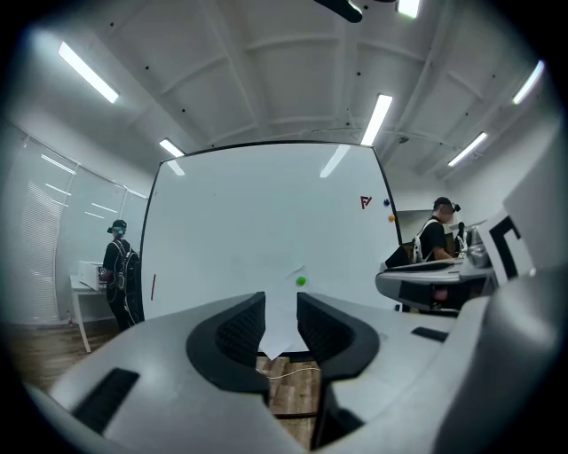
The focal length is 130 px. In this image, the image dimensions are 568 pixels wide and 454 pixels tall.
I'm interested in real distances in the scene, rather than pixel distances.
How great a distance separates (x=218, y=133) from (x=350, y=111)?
298.8 centimetres

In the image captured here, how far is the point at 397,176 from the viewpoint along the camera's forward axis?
12.079ft

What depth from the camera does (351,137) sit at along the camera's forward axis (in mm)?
2496

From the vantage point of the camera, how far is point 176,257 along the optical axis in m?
0.476

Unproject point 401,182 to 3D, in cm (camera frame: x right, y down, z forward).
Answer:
(408.4, -156.0, 364.3)

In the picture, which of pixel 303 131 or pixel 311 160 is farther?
pixel 303 131

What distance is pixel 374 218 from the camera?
0.505 m

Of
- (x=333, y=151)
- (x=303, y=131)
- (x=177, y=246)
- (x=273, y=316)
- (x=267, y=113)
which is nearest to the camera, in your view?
(x=273, y=316)

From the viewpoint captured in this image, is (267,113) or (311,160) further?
(267,113)

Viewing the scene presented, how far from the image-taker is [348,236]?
489 mm

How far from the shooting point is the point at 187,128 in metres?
2.271

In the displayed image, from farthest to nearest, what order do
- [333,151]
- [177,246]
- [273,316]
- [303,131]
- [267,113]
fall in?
1. [267,113]
2. [303,131]
3. [333,151]
4. [177,246]
5. [273,316]

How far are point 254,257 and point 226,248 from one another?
0.371 feet

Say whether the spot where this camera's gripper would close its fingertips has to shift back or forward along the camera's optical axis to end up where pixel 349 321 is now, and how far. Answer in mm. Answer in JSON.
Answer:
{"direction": "back", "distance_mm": 50}

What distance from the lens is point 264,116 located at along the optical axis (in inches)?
93.65

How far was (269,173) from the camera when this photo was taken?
1.823 ft

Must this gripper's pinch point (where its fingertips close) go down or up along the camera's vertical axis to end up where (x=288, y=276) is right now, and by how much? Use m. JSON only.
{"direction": "down", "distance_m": 0.122}

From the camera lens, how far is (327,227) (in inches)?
19.61

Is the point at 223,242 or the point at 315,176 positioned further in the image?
the point at 315,176

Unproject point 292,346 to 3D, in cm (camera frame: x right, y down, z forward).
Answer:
(3.1, 43.9, 39.5)

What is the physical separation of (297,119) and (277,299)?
3331 mm

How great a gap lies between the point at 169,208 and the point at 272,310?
2.127 ft

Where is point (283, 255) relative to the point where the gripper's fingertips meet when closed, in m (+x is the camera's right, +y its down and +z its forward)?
(-0.009, 0.051, 0.366)

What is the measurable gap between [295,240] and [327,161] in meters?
0.397

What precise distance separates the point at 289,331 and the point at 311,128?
11.753 ft

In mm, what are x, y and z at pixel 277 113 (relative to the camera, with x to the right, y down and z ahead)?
(-139, -2395, 2333)

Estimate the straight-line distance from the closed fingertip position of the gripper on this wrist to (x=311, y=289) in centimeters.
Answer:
38.7
